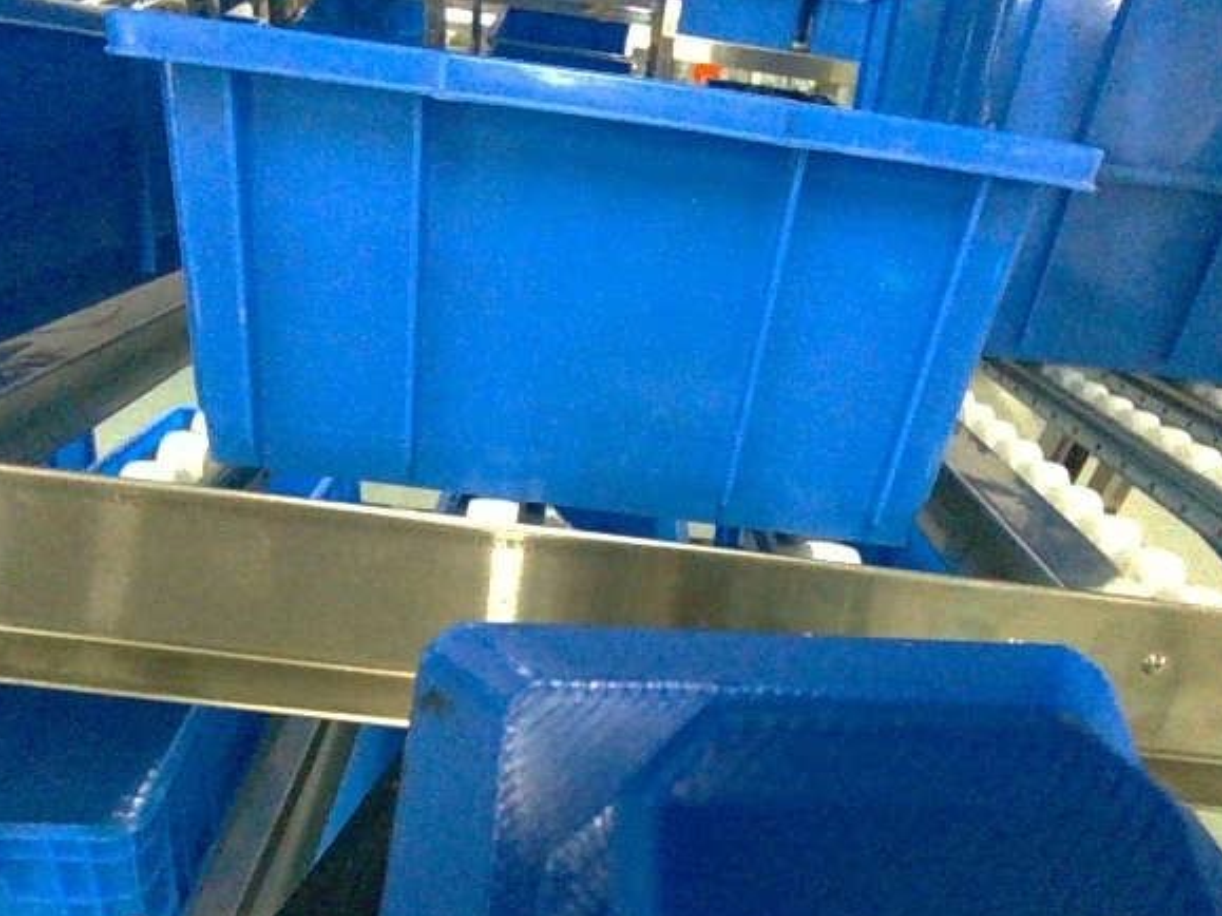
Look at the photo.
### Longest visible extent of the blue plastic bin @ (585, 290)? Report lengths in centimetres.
It measures roughly 30.2 cm.

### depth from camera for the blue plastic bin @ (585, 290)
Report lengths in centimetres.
About 31.9 cm.

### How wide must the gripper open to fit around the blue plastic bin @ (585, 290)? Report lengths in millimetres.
Close to 161 mm.

